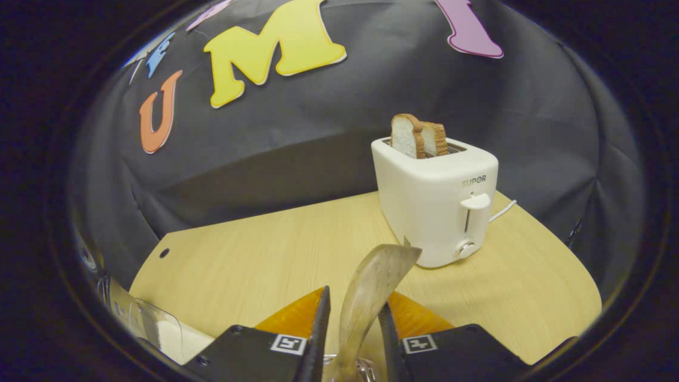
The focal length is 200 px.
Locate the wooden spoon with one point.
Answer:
(370,283)

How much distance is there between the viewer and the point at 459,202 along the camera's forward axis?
0.601 ft

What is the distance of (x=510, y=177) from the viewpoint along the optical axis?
0.380 metres

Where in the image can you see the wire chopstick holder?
(362,373)

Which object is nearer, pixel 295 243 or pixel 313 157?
pixel 295 243

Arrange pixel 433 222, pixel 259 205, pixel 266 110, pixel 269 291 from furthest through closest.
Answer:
1. pixel 259 205
2. pixel 266 110
3. pixel 269 291
4. pixel 433 222

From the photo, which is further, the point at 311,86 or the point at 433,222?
the point at 311,86

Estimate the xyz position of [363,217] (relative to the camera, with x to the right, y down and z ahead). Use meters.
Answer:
(0.047, 0.058, 0.379)

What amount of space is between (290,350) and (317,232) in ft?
1.030

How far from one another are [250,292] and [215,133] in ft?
1.410

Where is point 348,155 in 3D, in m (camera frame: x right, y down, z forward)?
(0.019, -0.087, 0.421)

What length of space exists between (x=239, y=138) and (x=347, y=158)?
0.265 metres

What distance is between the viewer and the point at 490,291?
15.7cm

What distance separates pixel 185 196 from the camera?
0.517 meters

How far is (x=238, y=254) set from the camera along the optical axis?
13.70 inches

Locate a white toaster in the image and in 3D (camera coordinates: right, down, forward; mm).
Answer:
(437, 205), at (101, 14, 186)

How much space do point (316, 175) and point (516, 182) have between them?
53.4 centimetres

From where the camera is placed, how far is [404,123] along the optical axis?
0.279 metres

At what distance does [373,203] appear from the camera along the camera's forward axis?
0.417 m

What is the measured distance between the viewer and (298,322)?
8.2cm
